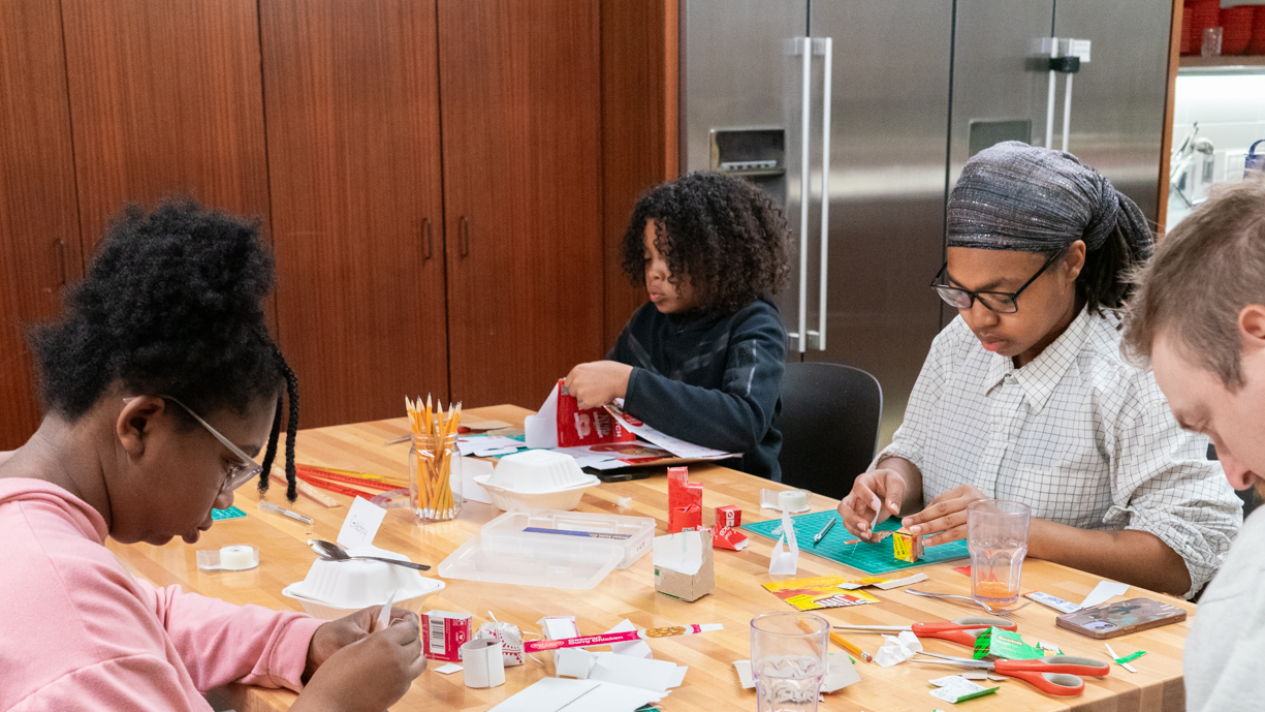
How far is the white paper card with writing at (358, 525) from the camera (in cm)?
205.3
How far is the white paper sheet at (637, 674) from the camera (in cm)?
147.5
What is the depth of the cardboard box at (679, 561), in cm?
175.1
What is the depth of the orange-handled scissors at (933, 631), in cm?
157.8
